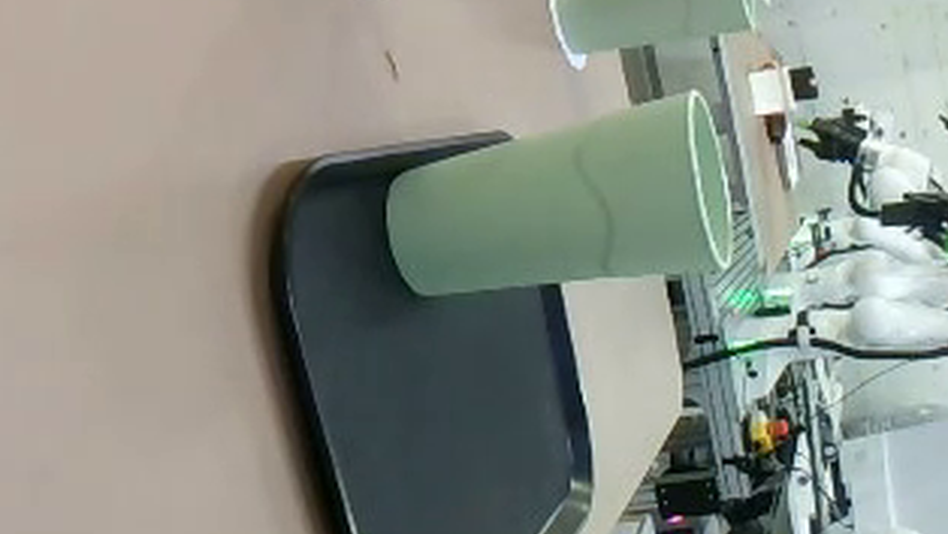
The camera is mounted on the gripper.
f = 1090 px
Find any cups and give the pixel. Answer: (560, 206)
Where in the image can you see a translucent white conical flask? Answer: not found
